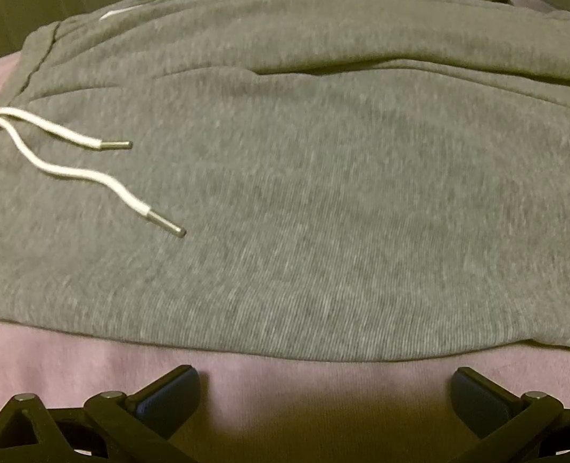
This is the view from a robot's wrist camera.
Seen from the camera, the surface at column 206, row 93 lies at a depth of 26 cm.
The image puts the surface at column 374, row 104 at a depth of 21 cm.
The distance from the camera to the pink bed located at column 27, row 359 is 17 cm.
